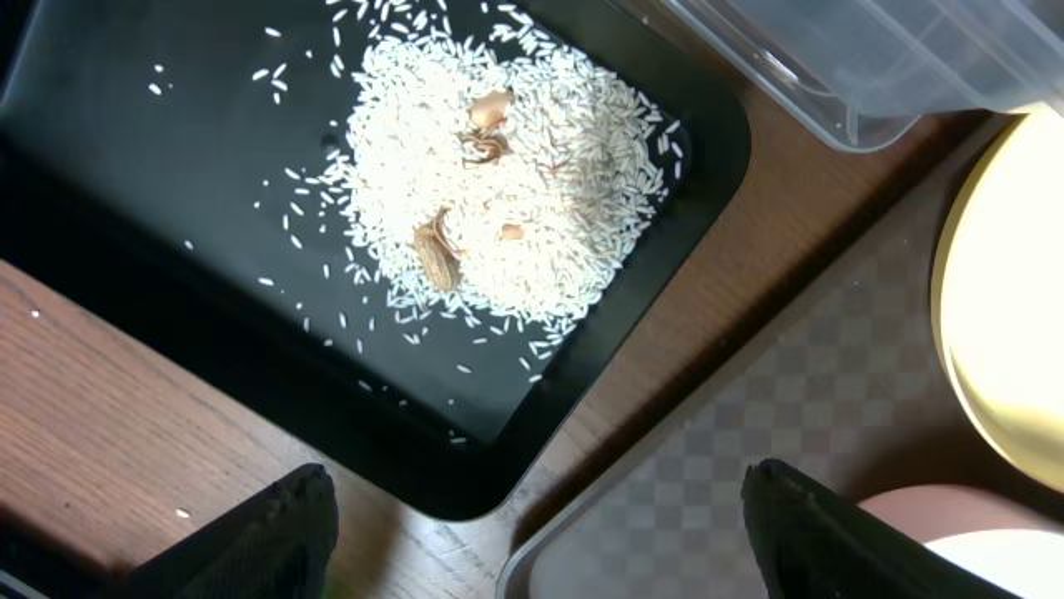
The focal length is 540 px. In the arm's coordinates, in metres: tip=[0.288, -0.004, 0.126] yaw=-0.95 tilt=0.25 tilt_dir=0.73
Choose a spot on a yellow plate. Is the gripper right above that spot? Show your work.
Yellow plate: at (999, 257)
Spot straight below the gripper: (542, 313)
Error right in the image ≈ 0.180 m
Error up in the image ≈ 0.028 m
Image right, in the arm's axes = (cos(yaw), sin(yaw)) = (cos(-0.95), sin(-0.95)) = (0.582, -0.813)
Image up, in the arm's axes = (-sin(yaw), cos(yaw)) = (0.813, 0.582)
Move = error right × image right + error up × image up = 0.180 × (0.582, -0.813) + 0.028 × (0.813, 0.582) = (0.128, -0.130) m
Goal = tip + move = (0.288, -0.004) + (0.128, -0.130) = (0.416, -0.134) m
Length of the move = √(0.128² + (-0.130)²) = 0.182 m
Lined up (within 0.02 m)? 0.182 ≥ 0.02, so no
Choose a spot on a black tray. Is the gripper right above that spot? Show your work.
Black tray: at (135, 168)
Spot straight below the gripper: (542, 313)
Error right in the image ≈ -0.173 m
Error up in the image ≈ 0.057 m
Image right, in the arm's axes = (cos(yaw), sin(yaw)) = (cos(-0.95), sin(-0.95)) = (0.582, -0.813)
Image up, in the arm's axes = (-sin(yaw), cos(yaw)) = (0.813, 0.582)
Move = error right × image right + error up × image up = -0.173 × (0.582, -0.813) + 0.057 × (0.813, 0.582) = (-0.054, 0.174) m
Goal = tip + move = (0.288, -0.004) + (-0.054, 0.174) = (0.234, 0.170) m
Length of the move = √((-0.054)² + 0.174²) = 0.182 m
Lined up (within 0.02 m)? 0.182 ≥ 0.02, so no
